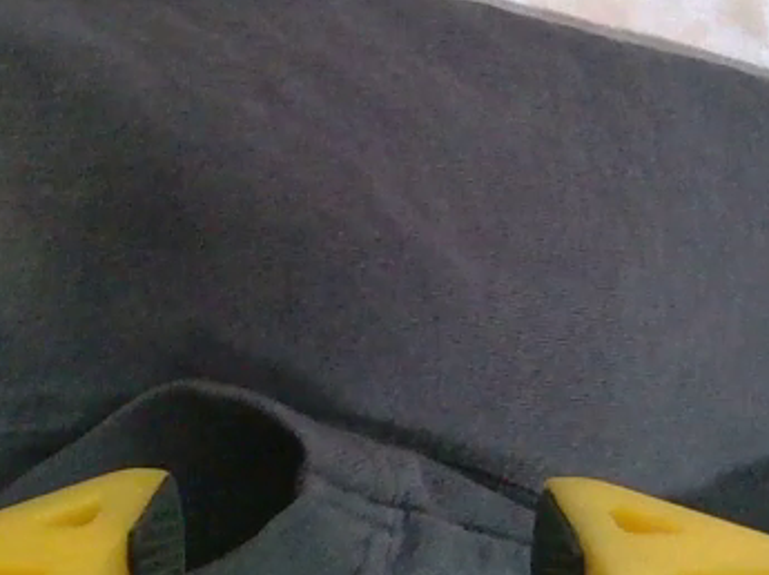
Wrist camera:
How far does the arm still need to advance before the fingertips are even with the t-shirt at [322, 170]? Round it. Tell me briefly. Estimated 0.08 m.
